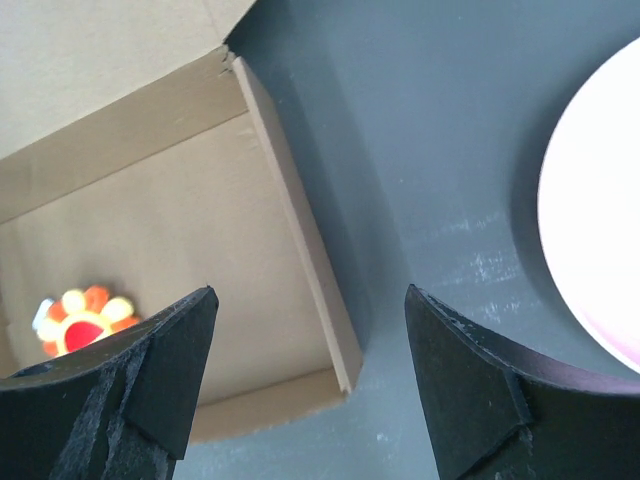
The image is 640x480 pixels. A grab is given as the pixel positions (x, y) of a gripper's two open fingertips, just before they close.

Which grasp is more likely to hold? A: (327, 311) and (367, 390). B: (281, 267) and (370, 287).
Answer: B

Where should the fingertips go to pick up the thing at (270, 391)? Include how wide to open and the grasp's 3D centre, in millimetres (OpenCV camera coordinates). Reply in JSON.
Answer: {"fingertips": [[292, 274], [361, 290]], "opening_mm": 39, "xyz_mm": [4, 22, 219]}

